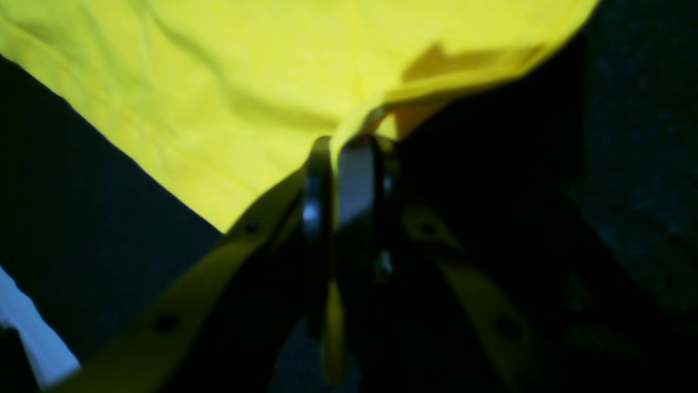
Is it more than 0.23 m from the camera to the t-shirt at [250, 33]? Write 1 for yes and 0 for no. 0
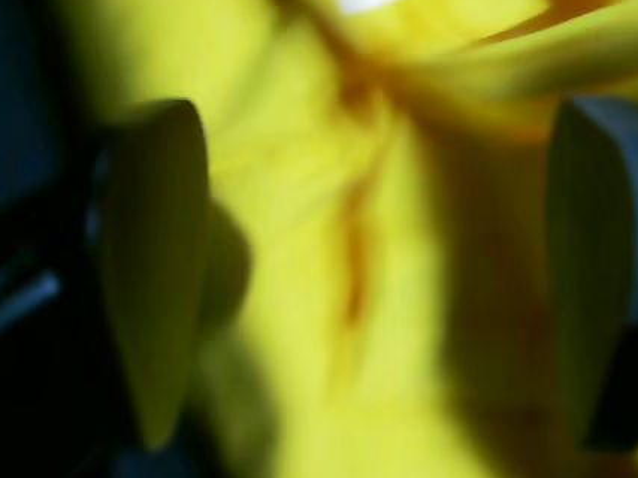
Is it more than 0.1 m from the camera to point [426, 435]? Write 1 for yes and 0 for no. 1
